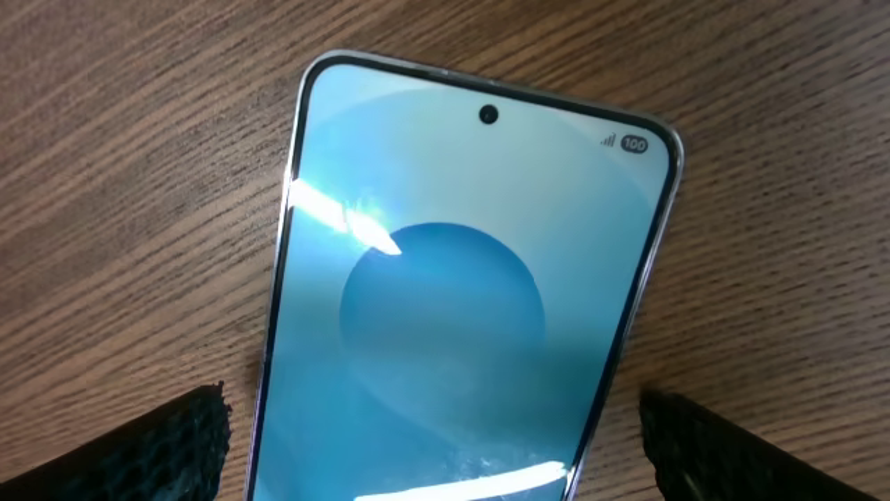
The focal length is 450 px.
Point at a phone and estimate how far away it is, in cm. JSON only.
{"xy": [480, 189], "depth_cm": 8.9}
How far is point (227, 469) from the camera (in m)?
0.116
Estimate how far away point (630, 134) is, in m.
0.086
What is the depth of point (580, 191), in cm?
8.8
